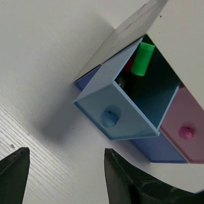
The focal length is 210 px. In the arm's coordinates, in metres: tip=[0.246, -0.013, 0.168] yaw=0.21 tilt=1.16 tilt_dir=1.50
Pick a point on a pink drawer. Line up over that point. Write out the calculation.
Pink drawer: pixel (194, 135)
Going straight down, the gripper lands at: (7, 160)
Error right in the image ≈ 0.221 m
Error up in the image ≈ 0.035 m
Image right, in the arm's axes = (cos(yaw), sin(yaw)) = (cos(0.21), sin(0.21)) = (0.978, 0.208)
Image up, in the arm's axes = (-sin(yaw), cos(yaw)) = (-0.208, 0.978)
Move = error right × image right + error up × image up = 0.221 × (0.978, 0.208) + 0.035 × (-0.208, 0.978) = (0.209, 0.080) m
Target = tip + move = (0.246, -0.013) + (0.209, 0.080) = (0.455, 0.067) m
Distance to move = √(0.209² + 0.080²) = 0.224 m
Lined up before moving (within 0.02 m)? 0.224 ≥ 0.02, so no
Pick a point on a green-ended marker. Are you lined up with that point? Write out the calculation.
Green-ended marker: pixel (141, 57)
Going straight down, the gripper lands at: (7, 160)
Error right in the image ≈ 0.091 m
Error up in the image ≈ 0.103 m
Image right, in the arm's axes = (cos(yaw), sin(yaw)) = (cos(0.21), sin(0.21)) = (0.978, 0.208)
Image up, in the arm's axes = (-sin(yaw), cos(yaw)) = (-0.208, 0.978)
Move = error right × image right + error up × image up = 0.091 × (0.978, 0.208) + 0.103 × (-0.208, 0.978) = (0.068, 0.120) m
Target = tip + move = (0.246, -0.013) + (0.068, 0.120) = (0.314, 0.107) m
Distance to move = √(0.068² + 0.120²) = 0.138 m
Lined up (within 0.02 m)? 0.138 ≥ 0.02, so no
